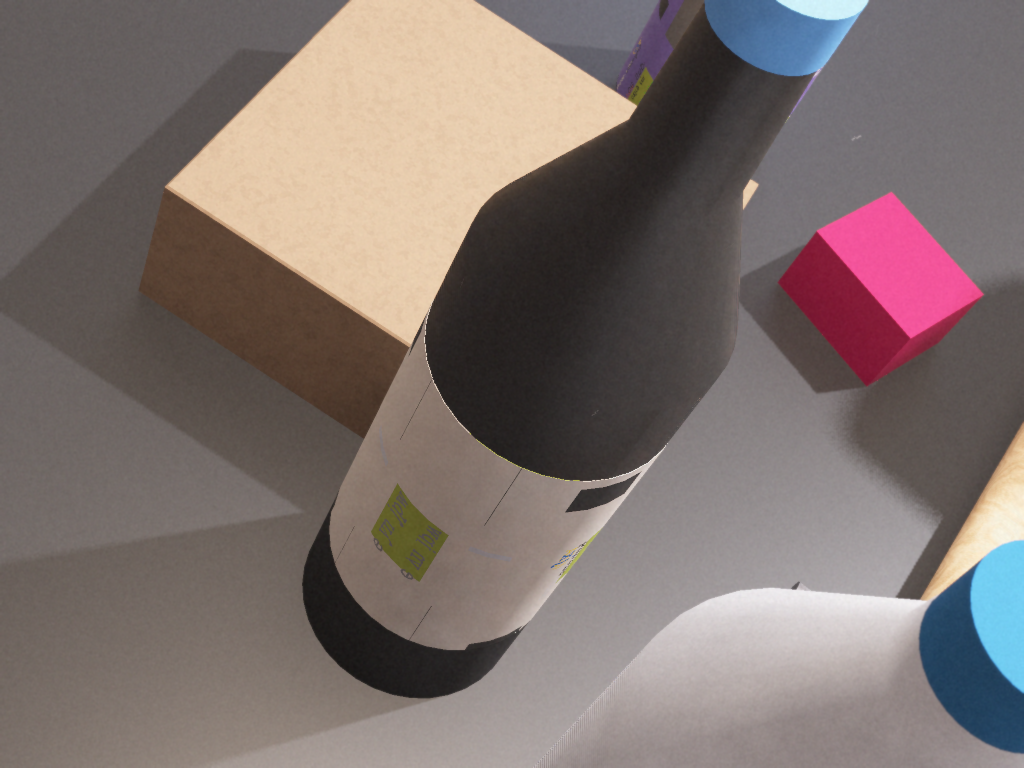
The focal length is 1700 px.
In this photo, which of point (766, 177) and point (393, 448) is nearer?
point (393, 448)

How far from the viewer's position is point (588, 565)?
61.8cm

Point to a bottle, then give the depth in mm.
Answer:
(558,360), 414 mm

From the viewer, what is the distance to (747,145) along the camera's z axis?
375 mm

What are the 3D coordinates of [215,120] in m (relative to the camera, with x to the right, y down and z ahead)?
(-0.118, -0.105, 0.674)

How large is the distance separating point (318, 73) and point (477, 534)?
8.65 inches

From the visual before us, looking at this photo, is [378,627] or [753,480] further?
[753,480]

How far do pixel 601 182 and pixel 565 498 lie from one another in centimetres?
9.8

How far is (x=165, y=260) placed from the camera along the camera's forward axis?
0.597 metres

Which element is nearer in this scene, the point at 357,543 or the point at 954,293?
the point at 357,543

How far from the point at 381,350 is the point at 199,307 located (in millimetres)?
76

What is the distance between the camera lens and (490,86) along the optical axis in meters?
0.644

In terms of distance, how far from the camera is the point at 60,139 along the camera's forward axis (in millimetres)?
644

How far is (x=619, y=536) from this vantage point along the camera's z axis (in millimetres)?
629

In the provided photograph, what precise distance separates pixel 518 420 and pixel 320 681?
168 millimetres

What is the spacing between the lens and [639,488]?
2.112 feet

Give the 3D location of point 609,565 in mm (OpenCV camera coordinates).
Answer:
(36, 66, 621)

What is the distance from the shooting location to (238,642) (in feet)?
1.829
